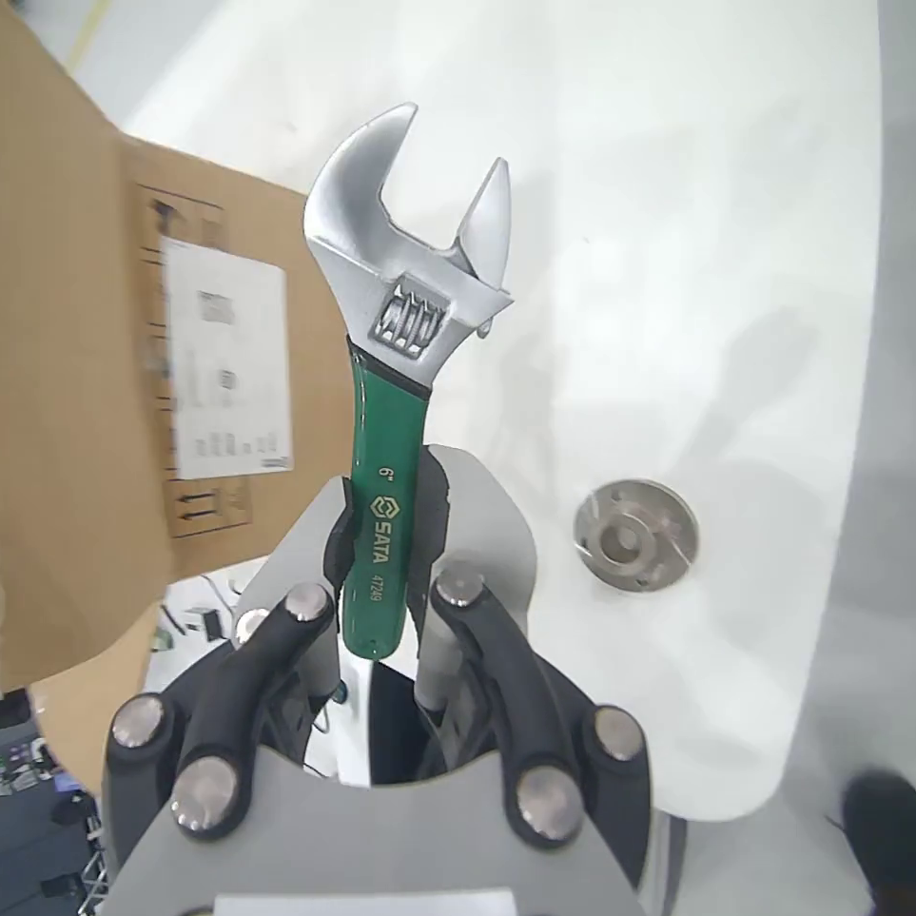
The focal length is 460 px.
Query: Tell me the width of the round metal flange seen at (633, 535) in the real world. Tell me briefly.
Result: About 5.8 centimeters, judging by the image.
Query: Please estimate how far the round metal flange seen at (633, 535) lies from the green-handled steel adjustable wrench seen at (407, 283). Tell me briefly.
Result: Looks like 16.3 centimeters.
